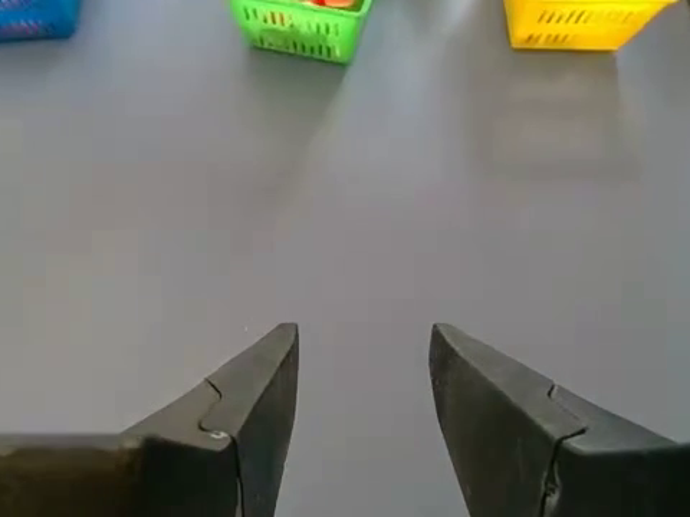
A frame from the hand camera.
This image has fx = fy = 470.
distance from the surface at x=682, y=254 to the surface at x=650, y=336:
7cm
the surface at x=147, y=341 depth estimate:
27cm
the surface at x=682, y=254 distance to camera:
31cm
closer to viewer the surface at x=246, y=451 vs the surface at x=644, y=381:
the surface at x=246, y=451
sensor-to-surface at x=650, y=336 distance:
28cm
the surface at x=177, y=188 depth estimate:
32cm
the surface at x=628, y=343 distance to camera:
28cm
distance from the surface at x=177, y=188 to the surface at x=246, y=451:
28cm
